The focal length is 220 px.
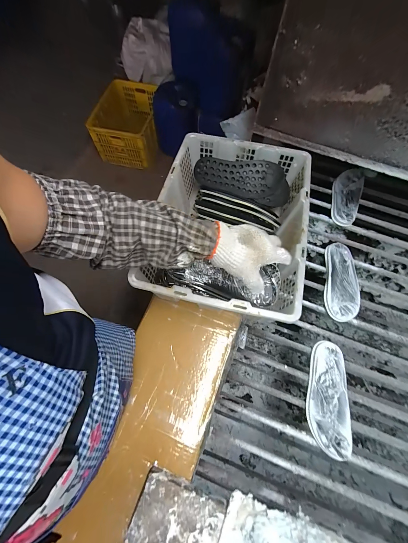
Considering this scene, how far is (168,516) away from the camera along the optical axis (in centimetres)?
41.4

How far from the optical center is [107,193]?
1.101 feet

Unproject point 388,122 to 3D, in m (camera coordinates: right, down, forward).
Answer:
(0.433, -0.352, 0.524)

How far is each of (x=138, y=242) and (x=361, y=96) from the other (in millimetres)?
595

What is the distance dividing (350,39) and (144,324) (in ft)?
2.469

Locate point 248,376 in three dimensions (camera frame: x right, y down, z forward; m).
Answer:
(0.218, 0.519, 1.095)

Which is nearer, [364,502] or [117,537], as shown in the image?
[117,537]

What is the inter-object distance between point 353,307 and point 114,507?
0.731 m

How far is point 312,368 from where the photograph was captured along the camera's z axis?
57.7 centimetres

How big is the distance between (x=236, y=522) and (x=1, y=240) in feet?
1.888

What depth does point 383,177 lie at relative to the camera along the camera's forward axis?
2.930 feet

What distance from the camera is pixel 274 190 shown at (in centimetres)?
64.8

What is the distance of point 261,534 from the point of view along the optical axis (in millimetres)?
386

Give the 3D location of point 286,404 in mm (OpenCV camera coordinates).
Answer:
(401, 643, 1075)

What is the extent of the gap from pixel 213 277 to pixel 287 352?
88.9cm

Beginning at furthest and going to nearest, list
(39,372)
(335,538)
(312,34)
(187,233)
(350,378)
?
(350,378) → (312,34) → (335,538) → (187,233) → (39,372)

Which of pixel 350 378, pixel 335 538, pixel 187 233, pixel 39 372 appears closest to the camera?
pixel 39 372

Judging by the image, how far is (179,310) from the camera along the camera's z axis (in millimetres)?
594

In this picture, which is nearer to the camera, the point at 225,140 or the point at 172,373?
the point at 172,373

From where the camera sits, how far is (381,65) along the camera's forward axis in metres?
0.463

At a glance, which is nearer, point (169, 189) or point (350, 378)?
point (169, 189)

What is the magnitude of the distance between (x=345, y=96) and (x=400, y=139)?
0.571 ft

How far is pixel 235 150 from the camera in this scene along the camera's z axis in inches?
25.88
